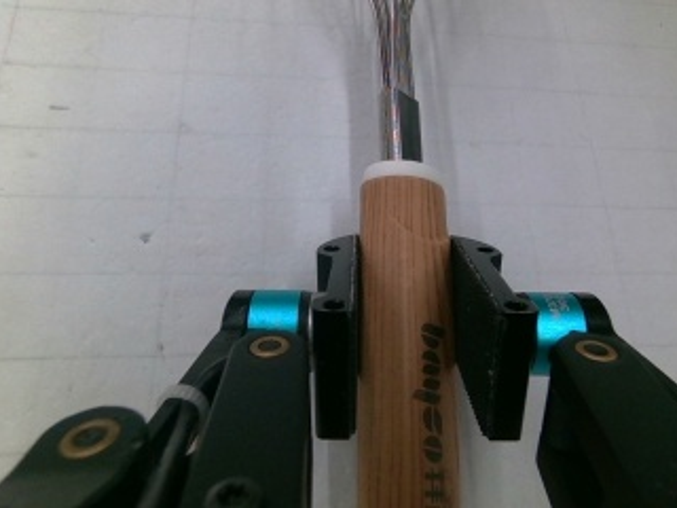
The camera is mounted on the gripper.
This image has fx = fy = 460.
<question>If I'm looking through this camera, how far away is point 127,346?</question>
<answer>0.106 m.</answer>
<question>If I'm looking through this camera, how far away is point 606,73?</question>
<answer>0.142 m.</answer>
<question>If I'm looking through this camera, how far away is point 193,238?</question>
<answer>0.115 m.</answer>
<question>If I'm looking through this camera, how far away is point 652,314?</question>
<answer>0.117 m.</answer>
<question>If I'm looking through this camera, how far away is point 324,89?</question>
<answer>0.131 m.</answer>
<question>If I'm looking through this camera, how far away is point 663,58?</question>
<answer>0.146 m.</answer>
